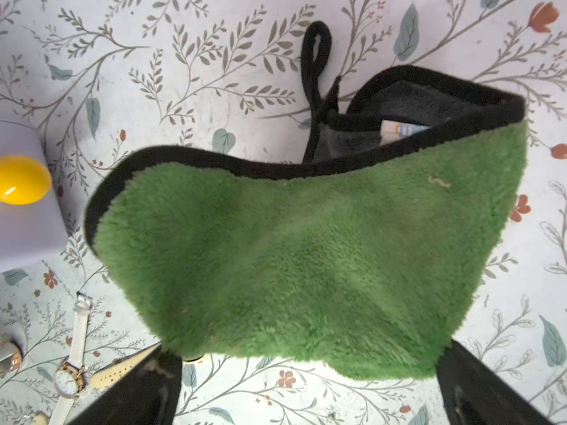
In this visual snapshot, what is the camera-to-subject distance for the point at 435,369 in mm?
83

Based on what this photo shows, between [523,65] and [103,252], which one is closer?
[103,252]

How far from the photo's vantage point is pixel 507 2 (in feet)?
0.464

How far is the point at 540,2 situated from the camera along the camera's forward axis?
0.449 feet

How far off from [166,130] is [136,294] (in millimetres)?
166

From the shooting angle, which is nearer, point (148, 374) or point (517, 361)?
point (148, 374)

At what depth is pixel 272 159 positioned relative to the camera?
0.199 meters

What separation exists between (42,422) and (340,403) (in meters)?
0.324

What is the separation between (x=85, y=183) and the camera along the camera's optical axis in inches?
9.94

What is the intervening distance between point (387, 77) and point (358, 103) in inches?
0.90

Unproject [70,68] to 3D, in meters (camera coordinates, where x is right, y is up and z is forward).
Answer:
(-0.176, 0.113, 0.239)

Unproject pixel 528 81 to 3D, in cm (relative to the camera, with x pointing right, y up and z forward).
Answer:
(14.9, 7.4, 14.4)

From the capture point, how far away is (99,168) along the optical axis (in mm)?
246

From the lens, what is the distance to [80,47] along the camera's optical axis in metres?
0.233

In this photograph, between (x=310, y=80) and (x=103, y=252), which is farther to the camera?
(x=310, y=80)

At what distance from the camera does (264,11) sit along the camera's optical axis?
0.185m

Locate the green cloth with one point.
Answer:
(304, 257)

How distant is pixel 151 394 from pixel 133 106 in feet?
0.699
